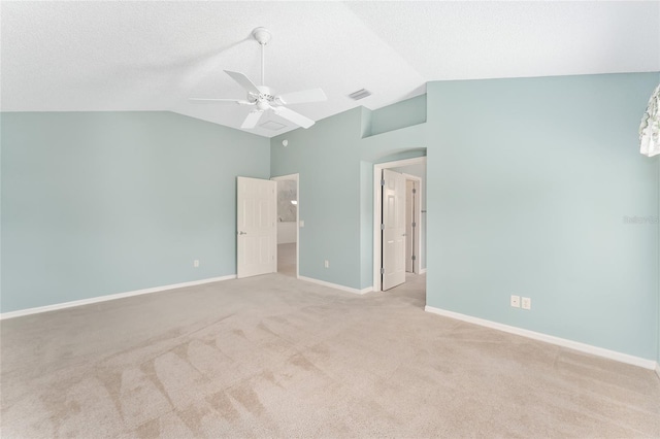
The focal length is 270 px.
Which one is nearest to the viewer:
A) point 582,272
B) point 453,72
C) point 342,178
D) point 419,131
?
point 582,272

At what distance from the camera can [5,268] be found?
3289 mm

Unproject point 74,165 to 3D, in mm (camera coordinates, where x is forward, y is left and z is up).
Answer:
(3670, 3486, 739)

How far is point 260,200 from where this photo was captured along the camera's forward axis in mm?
5531

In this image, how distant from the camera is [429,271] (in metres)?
3.38

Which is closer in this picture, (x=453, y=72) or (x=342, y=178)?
(x=453, y=72)

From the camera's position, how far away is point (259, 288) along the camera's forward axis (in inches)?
178

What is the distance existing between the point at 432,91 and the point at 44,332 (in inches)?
202

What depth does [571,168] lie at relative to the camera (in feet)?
8.23

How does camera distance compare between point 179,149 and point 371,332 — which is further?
point 179,149

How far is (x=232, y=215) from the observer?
5238mm

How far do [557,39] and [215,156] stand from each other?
4847 mm

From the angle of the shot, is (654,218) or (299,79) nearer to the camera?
(654,218)

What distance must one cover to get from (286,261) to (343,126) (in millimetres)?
4161

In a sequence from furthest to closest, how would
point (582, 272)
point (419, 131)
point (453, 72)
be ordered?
point (419, 131) > point (453, 72) > point (582, 272)

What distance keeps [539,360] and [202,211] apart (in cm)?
500

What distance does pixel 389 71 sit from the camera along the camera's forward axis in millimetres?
3111

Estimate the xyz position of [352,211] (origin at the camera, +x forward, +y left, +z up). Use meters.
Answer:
(4.32, -0.36, 0.12)

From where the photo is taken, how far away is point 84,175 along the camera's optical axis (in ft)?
12.2

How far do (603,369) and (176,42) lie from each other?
4576 mm

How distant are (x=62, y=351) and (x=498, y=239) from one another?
4394 mm

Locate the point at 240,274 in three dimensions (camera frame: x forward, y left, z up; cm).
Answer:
(522, 173, -107)

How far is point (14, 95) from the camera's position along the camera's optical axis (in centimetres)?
294
